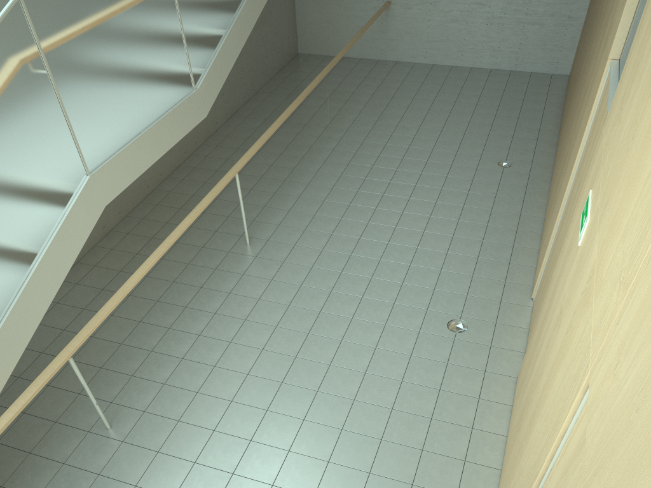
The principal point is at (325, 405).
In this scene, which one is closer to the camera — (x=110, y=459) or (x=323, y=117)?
(x=110, y=459)

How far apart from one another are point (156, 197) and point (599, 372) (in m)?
6.32

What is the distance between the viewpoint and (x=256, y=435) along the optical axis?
168 inches

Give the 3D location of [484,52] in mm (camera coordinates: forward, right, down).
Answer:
(8861, 2613, -5797)

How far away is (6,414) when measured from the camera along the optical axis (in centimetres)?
337

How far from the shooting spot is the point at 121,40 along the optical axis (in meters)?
3.68

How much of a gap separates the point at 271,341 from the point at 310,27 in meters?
7.53

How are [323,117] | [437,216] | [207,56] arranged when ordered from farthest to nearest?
[323,117] > [437,216] > [207,56]

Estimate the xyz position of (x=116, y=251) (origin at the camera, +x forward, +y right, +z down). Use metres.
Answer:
(5.97, -2.31, -1.70)

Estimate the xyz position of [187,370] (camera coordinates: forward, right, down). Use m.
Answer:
(4.75, -1.21, -0.31)

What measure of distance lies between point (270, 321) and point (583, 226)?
300cm

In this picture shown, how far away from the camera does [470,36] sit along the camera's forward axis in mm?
8764

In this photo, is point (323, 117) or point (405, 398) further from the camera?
point (323, 117)

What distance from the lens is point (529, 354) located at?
4045mm

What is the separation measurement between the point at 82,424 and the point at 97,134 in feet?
7.12

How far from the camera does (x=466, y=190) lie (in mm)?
6527

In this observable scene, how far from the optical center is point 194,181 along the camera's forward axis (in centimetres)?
693

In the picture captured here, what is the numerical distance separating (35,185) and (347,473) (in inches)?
109

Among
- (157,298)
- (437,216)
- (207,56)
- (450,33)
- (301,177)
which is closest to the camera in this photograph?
(207,56)

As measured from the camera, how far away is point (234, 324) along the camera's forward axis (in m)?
5.12

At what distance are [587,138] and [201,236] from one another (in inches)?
156

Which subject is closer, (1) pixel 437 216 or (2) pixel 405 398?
(2) pixel 405 398

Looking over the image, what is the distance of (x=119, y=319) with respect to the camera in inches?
206
